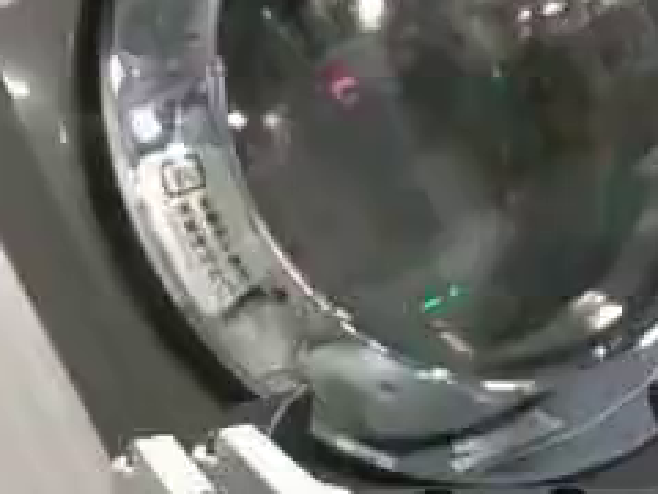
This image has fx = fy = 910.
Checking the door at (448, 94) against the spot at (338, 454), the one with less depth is the spot at (338, 454).
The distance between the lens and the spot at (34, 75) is 0.593 metres.
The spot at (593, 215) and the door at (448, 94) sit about 0.153 metres from each other.
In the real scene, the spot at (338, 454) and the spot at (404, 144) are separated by 0.233 metres, point to point.
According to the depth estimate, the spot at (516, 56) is 0.710 metres from the camera.
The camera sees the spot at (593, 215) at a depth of 0.710 metres.
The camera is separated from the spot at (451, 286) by 0.681 metres.
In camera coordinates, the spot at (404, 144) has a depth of 0.681 metres.
